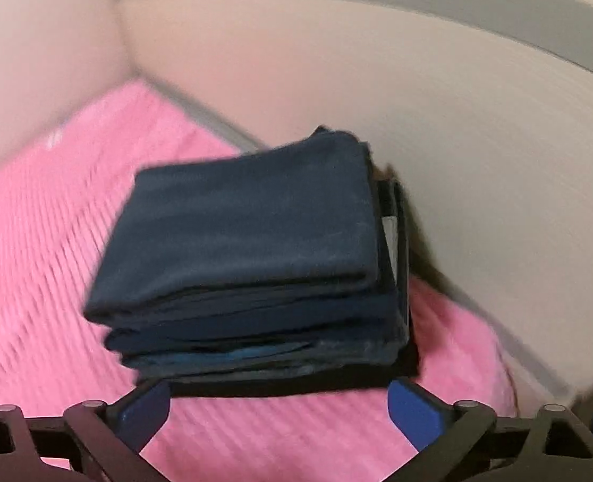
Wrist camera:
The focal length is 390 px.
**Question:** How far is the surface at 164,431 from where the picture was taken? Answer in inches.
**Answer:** 16.8

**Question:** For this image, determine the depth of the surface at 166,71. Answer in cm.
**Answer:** 104.3

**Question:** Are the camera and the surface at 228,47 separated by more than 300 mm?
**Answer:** yes

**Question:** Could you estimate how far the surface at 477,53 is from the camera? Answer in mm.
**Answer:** 314

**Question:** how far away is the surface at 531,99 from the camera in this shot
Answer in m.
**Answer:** 0.290

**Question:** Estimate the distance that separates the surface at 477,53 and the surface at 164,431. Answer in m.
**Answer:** 0.536

